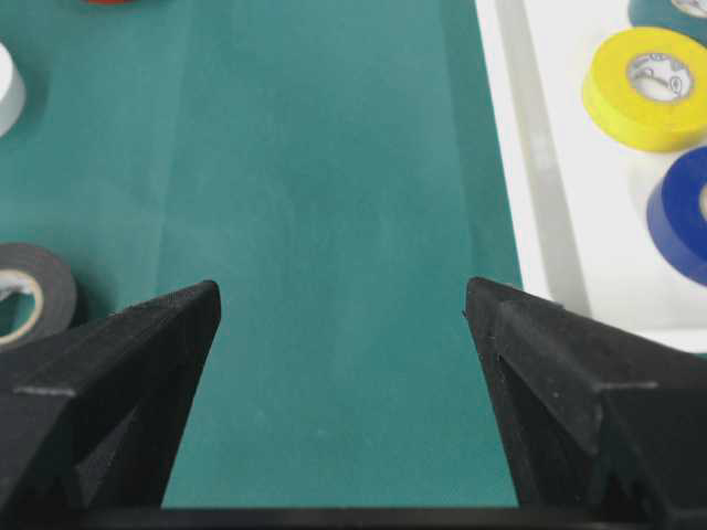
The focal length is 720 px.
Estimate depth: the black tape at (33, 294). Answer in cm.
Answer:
33.6 cm
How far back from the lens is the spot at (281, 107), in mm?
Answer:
400 mm
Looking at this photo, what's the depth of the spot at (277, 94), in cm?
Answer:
40.4 cm
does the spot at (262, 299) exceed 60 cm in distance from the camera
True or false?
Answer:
False
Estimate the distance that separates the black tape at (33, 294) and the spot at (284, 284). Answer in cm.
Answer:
11.7 cm
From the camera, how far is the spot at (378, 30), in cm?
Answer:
42.7 cm
